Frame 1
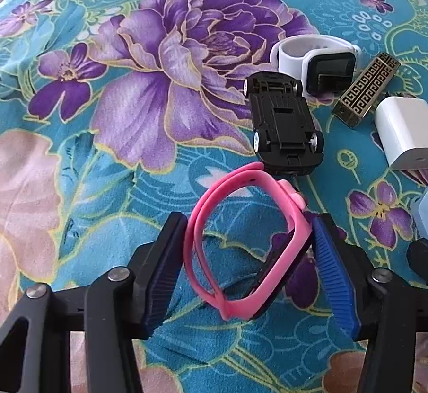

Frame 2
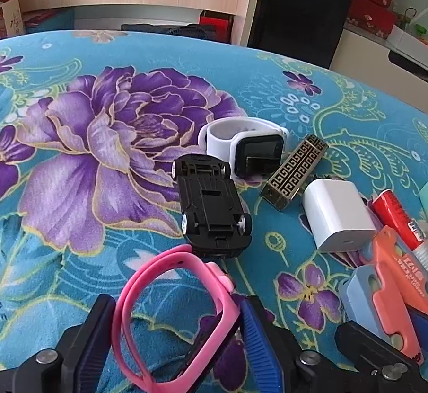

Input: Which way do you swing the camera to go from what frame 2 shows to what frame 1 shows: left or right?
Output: Left.
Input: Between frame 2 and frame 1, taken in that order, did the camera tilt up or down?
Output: Down.
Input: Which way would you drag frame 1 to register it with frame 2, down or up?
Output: Down.
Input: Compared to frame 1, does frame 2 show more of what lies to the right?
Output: Yes.
